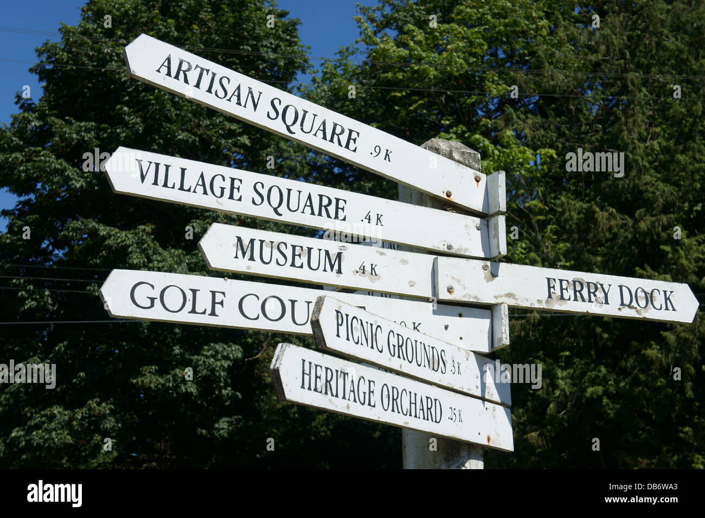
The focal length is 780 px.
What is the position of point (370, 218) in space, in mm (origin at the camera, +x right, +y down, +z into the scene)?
(74, -170, 3250)

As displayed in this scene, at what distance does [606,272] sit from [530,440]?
3232mm

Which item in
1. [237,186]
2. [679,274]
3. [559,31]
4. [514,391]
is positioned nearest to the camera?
[237,186]

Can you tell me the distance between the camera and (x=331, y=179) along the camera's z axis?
2048cm

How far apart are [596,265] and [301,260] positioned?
12.1m

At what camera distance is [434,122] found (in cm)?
2111

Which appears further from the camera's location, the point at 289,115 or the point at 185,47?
the point at 185,47

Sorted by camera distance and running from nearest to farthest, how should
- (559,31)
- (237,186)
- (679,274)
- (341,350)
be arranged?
(341,350) → (237,186) → (679,274) → (559,31)

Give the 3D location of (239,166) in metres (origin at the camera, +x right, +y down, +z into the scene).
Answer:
(-2.64, -2.16, 18.19)

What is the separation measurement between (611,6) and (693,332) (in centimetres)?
1101

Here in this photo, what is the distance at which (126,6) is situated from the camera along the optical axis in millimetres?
17406

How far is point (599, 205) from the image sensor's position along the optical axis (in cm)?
1580

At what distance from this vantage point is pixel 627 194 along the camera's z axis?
50.5 ft

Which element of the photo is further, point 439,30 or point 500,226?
point 439,30

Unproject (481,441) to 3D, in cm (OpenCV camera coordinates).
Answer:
(51, 72, 309)

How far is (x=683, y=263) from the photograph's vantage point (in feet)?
43.0

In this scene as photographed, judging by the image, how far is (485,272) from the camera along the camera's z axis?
332cm

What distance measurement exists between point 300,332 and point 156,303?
56cm

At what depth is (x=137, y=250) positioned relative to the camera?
1500 cm

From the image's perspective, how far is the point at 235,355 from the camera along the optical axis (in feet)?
51.5

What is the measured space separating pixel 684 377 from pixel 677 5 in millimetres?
10445

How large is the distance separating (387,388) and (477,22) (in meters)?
20.0
